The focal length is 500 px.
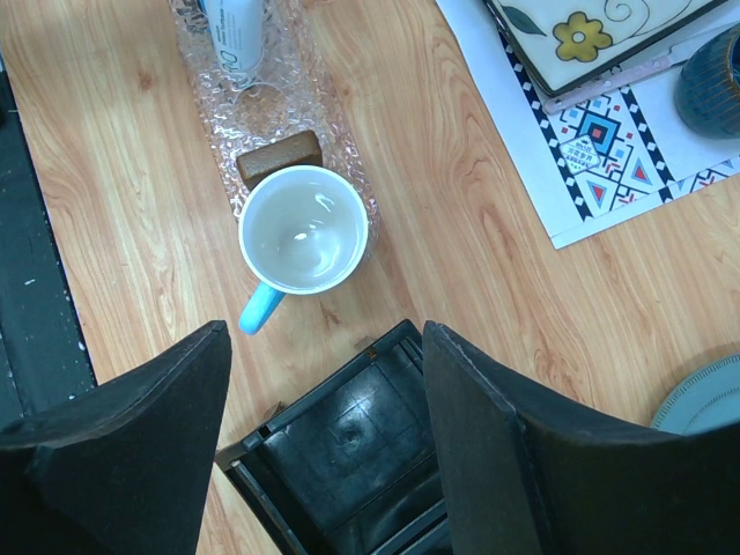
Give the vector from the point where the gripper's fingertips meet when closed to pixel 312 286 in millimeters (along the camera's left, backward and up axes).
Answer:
(18, -166, 12)

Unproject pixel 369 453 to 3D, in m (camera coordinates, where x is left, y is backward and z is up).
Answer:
(0.001, -0.407, -0.144)

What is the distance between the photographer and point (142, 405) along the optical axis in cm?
8.1

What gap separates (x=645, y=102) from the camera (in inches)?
17.73

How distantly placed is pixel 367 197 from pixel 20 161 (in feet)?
1.00

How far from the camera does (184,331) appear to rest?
0.41 metres

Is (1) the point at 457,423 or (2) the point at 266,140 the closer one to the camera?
(1) the point at 457,423

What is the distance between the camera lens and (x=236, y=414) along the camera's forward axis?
0.41 m

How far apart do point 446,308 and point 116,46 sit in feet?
1.22

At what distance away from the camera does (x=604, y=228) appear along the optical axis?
43.8 cm

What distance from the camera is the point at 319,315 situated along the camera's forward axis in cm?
41.7

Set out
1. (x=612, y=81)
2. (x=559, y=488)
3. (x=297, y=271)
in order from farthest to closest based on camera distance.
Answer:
(x=612, y=81), (x=297, y=271), (x=559, y=488)

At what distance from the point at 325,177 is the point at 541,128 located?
22.4 cm

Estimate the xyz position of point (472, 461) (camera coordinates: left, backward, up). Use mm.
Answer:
(-20, -99, -36)

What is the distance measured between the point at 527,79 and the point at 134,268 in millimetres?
378

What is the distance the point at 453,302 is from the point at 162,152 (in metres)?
0.28

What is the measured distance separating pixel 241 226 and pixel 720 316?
0.40m

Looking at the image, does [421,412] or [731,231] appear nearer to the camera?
[421,412]

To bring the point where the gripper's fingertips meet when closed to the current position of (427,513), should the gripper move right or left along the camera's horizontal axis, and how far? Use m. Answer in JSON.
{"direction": "right", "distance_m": 0.056}

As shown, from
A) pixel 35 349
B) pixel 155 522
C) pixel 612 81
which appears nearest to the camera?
pixel 155 522

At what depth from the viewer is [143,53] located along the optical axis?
1.385 feet

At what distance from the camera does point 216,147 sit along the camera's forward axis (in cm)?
41.6

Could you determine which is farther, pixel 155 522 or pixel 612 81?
pixel 612 81

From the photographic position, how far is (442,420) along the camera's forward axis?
12.3 centimetres

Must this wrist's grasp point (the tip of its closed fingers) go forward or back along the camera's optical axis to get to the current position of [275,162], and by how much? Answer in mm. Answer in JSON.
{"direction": "forward", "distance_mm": 191}

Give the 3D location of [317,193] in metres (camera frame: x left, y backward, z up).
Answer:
(0.037, -0.337, 0.057)

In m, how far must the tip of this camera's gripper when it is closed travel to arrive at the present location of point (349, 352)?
0.27
